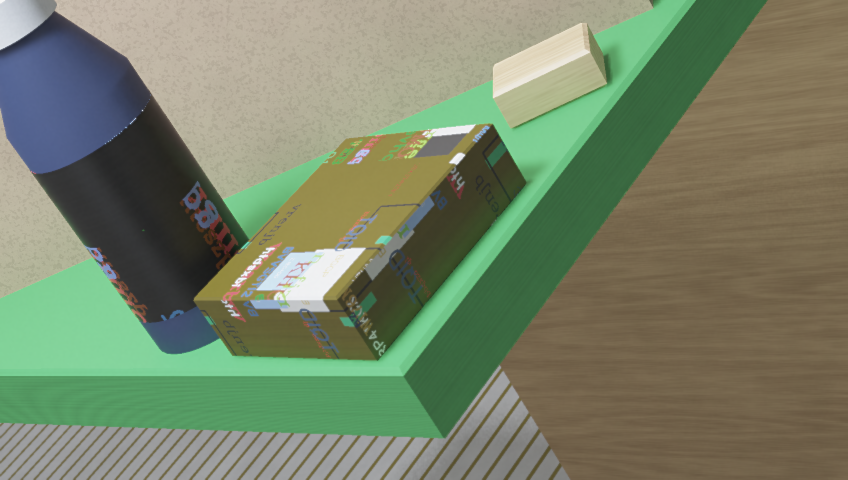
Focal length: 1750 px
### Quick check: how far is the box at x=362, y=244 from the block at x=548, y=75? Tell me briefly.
0.110 meters or so.

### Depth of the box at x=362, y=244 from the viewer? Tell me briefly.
About 0.548 meters from the camera.

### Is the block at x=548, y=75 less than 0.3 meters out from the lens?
No

